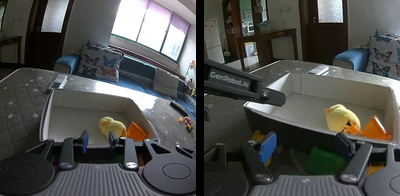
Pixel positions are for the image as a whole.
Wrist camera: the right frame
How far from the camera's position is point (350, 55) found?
1305 mm

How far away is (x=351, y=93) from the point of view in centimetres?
35.6

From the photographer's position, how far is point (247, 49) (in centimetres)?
391.5

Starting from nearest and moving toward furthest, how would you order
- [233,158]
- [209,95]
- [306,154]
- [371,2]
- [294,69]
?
[233,158] < [306,154] < [209,95] < [294,69] < [371,2]

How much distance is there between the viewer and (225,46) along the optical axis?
3.997m

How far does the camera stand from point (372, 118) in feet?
0.808

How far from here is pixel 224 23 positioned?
3.724 m

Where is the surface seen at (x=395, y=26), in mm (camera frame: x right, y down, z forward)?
(1159, -905, 1400)

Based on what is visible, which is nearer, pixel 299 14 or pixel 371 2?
pixel 371 2

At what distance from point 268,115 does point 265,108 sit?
9.4cm

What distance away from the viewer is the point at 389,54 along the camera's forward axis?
4.253ft

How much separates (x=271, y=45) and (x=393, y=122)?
3.060 metres

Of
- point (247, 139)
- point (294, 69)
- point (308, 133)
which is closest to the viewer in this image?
point (308, 133)

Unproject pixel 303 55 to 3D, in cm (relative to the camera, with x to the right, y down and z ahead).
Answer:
(2.1, -76.6, 256.4)

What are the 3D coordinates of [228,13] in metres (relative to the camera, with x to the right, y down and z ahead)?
(-2.257, -2.584, 3.537)

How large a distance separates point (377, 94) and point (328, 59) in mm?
2207

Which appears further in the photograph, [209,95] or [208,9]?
[208,9]

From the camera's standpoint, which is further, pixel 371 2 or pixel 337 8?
pixel 337 8

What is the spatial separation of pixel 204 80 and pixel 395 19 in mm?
2015

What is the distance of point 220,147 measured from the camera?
0.256 ft

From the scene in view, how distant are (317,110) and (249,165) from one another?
29.8cm

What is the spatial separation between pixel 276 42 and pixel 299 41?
1.898 ft

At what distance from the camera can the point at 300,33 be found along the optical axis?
2.392 metres
